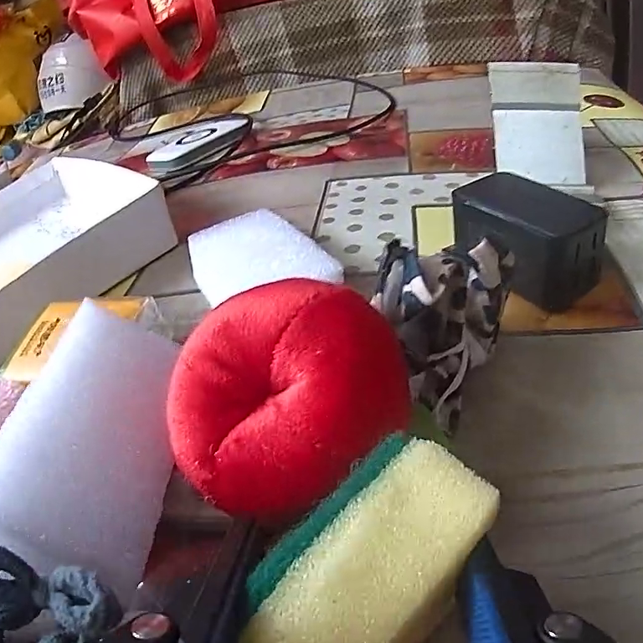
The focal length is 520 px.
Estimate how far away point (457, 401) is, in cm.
17.1
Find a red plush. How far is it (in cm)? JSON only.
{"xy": [287, 389], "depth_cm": 12.5}
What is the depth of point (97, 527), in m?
0.12
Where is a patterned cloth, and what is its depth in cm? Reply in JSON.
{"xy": [438, 314], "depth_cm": 15.0}
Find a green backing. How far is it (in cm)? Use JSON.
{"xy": [324, 524], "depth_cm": 10.2}
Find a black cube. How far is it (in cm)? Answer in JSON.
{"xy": [530, 239], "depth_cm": 18.9}
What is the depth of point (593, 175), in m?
0.29
